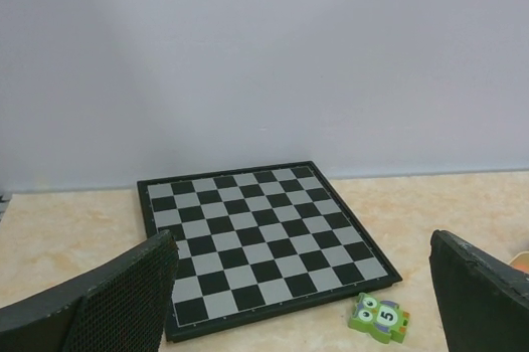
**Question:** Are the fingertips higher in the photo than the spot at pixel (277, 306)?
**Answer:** yes

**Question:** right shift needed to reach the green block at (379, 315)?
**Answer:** yes

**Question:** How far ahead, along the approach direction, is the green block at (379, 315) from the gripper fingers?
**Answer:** 5.8 in

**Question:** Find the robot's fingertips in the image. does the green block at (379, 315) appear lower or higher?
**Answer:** lower

